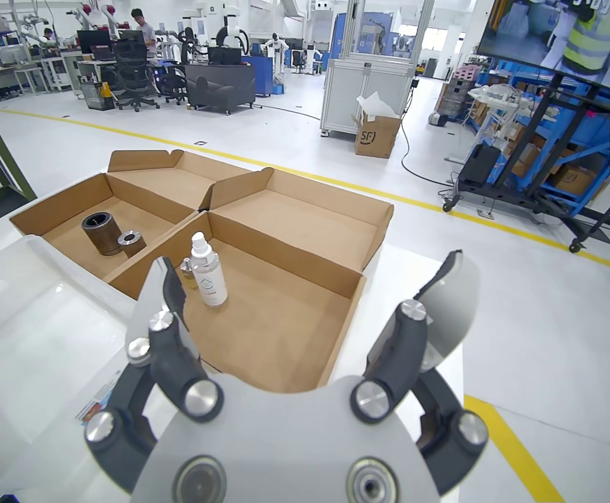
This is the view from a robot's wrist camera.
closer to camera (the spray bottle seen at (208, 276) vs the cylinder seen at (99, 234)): the spray bottle
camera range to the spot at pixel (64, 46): 362 centimeters
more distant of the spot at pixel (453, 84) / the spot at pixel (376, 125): the spot at pixel (453, 84)
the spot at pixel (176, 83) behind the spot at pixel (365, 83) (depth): 152 centimeters
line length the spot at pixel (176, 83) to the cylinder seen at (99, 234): 483 centimeters
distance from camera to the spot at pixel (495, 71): 322 centimeters
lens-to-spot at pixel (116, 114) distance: 341 centimeters
